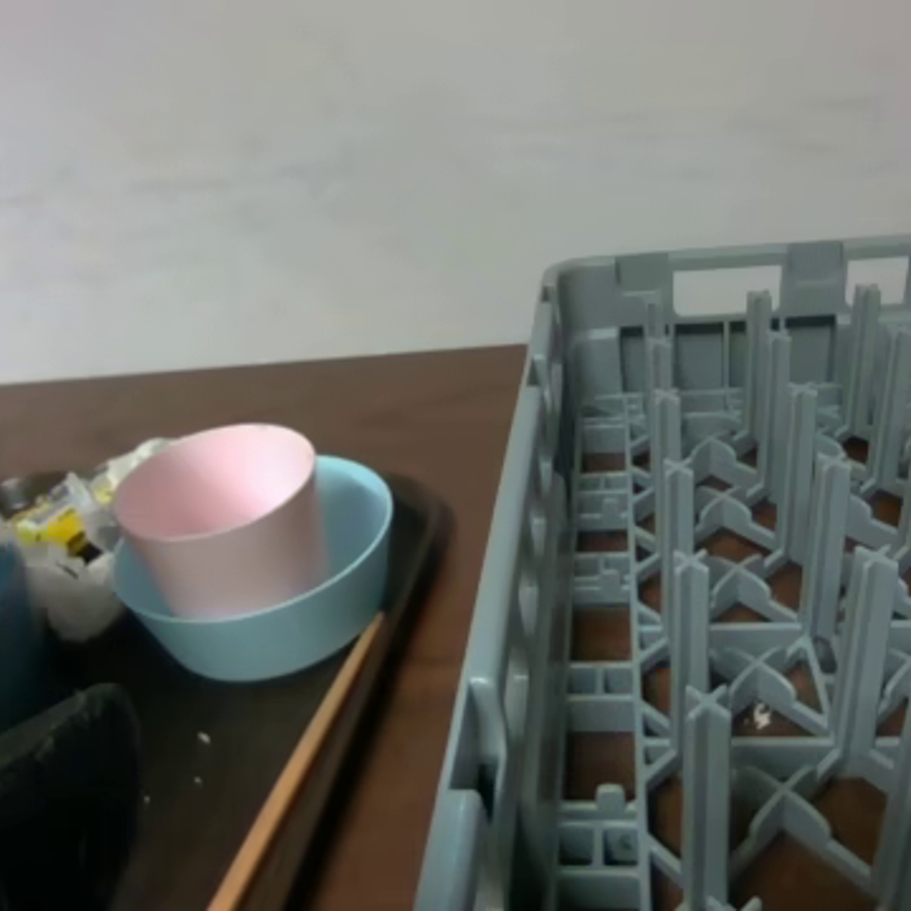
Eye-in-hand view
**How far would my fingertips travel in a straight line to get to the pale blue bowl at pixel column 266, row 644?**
Measured from the fingertips, the pale blue bowl is 0.241 m away.

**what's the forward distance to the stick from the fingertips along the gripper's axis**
Counting only the direction the gripper points, the stick is ahead of the jaw tips by 0.115 m.

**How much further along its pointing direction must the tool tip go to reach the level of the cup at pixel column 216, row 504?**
The forward distance from the fingertips along the approach axis to the cup at pixel column 216, row 504 is 0.227 m.

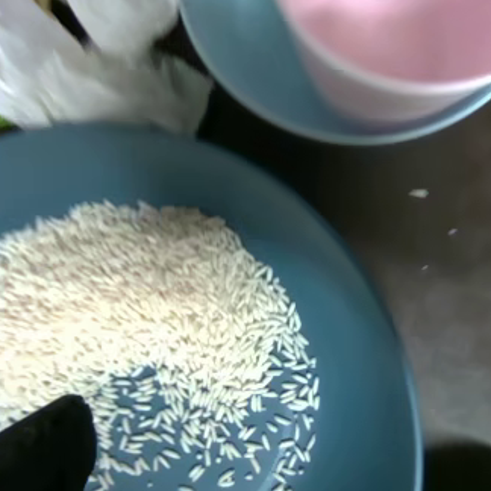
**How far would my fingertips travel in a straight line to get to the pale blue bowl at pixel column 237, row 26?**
Measured from the fingertips, the pale blue bowl at pixel column 237, row 26 is 0.124 m away.

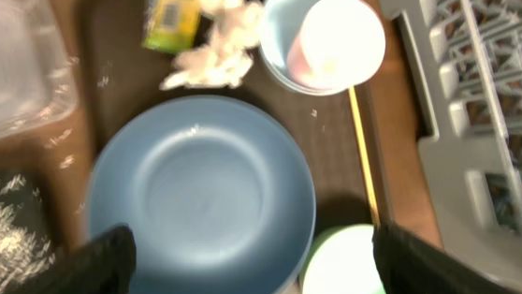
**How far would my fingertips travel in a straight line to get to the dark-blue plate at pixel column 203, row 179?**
Measured from the fingertips, the dark-blue plate is 0.226 m away.

